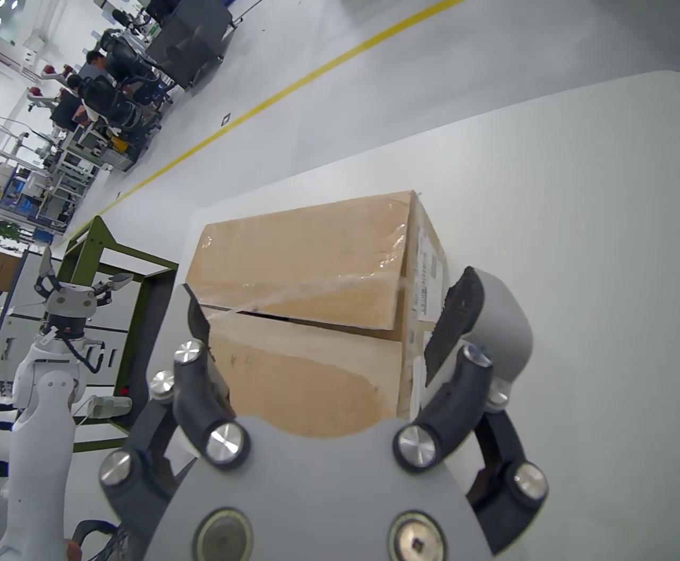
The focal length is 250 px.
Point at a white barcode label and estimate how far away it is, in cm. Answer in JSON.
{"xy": [431, 271], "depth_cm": 24.9}
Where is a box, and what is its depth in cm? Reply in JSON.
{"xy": [357, 268], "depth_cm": 21.6}
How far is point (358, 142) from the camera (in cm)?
133.6
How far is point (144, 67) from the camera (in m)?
3.011
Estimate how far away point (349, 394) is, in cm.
19.3
